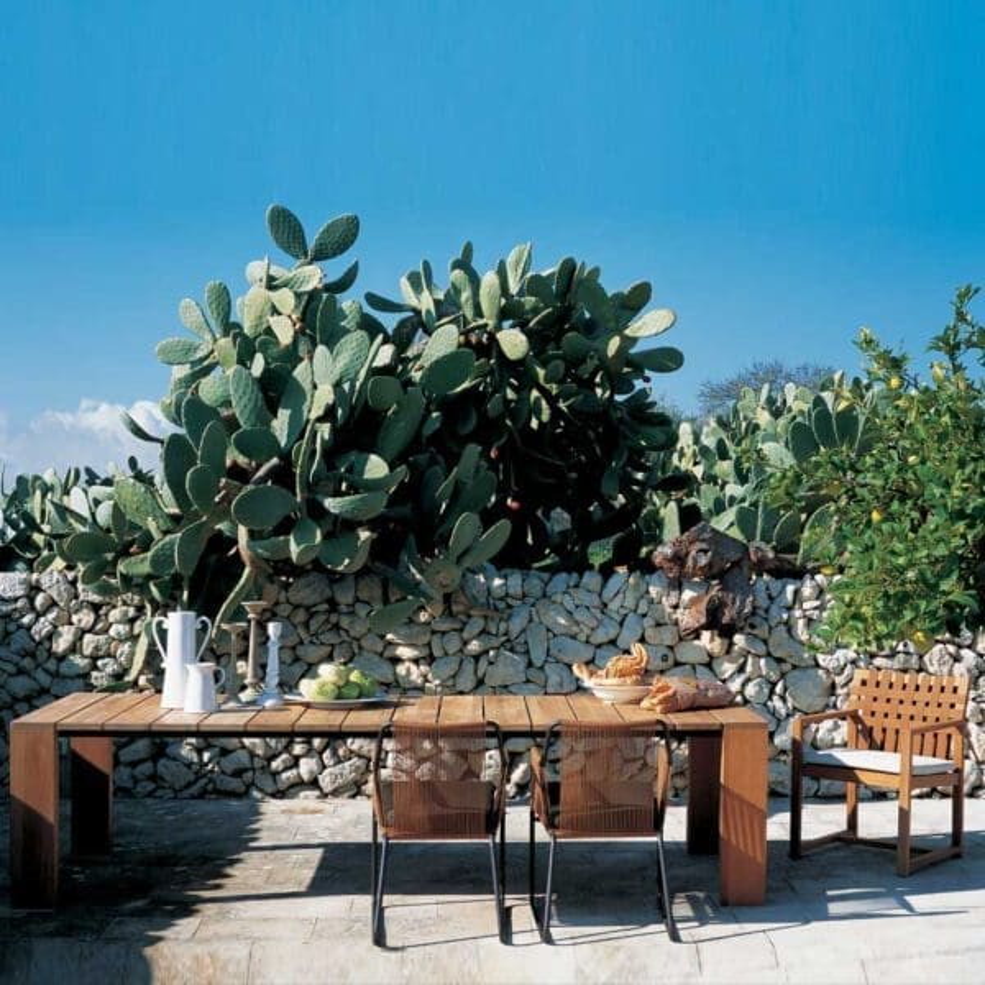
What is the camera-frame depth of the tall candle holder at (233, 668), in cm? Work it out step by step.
Edge pixels: (234, 622), (234, 706)
True size across the view ~ 36.6 cm
Size in pixels = 706 - 622 = 84 px
Focal length ~ 1390 px
Distance from the camera = focal length * true size / size in pixels = 1390 * 36.6 / 84 = 605.6 cm
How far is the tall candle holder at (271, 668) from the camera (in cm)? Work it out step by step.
Edge pixels: (270, 621), (270, 706)
True size across the view ~ 37.3 cm
Size in pixels = 706 - 621 = 85 px
Distance from the camera = focal length * true size / size in pixels = 1390 * 37.3 / 85 = 610.0 cm
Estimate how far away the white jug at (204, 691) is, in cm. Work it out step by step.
Edge pixels: (202, 661), (202, 714)
True size across the view ~ 22.1 cm
Size in pixels = 714 - 661 = 53 px
Distance from the camera = focal length * true size / size in pixels = 1390 * 22.1 / 53 = 579.6 cm
